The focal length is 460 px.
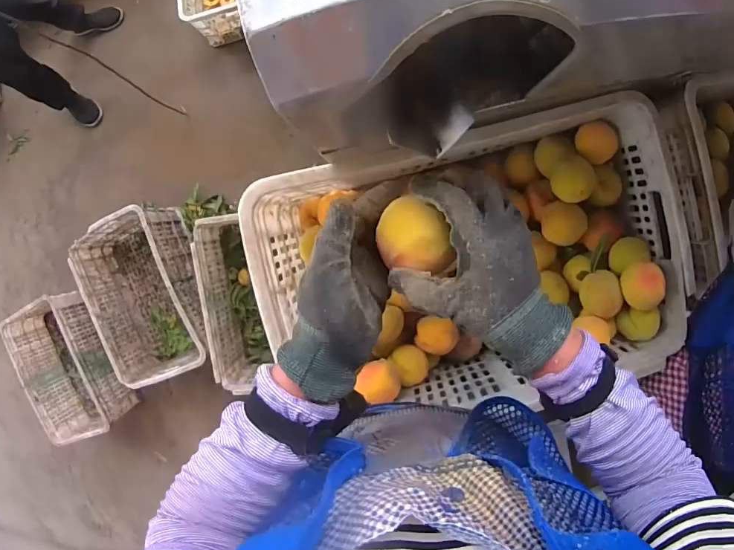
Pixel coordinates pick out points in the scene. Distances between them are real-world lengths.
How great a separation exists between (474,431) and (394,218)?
21.5 centimetres

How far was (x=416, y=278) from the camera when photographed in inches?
12.85

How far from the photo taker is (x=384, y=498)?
24.5 cm

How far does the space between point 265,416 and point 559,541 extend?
23.1cm

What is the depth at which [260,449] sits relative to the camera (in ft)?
1.067

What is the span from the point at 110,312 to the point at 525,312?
1510 mm

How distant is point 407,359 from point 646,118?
0.476 meters

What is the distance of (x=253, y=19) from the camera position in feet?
0.632

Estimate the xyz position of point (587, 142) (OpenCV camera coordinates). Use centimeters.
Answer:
(31.4, -18.2, 57.0)

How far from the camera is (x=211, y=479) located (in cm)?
31.9

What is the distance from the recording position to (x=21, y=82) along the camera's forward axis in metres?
1.171

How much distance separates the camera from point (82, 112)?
1.437 m

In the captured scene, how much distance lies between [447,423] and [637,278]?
1.041 ft

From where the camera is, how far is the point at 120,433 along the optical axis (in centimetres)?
164.7

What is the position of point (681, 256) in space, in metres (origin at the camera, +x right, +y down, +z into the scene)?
(0.407, -0.015, 0.486)

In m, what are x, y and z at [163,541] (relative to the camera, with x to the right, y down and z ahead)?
(-0.159, 0.217, 0.292)

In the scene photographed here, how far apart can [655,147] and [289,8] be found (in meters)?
0.496

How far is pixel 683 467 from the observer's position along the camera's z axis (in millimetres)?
287
